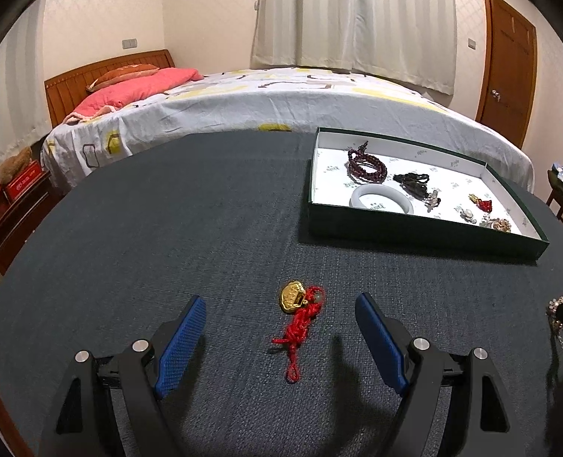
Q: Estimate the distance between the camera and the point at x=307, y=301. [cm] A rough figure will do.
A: 14
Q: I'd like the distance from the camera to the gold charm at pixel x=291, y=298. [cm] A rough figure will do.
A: 15
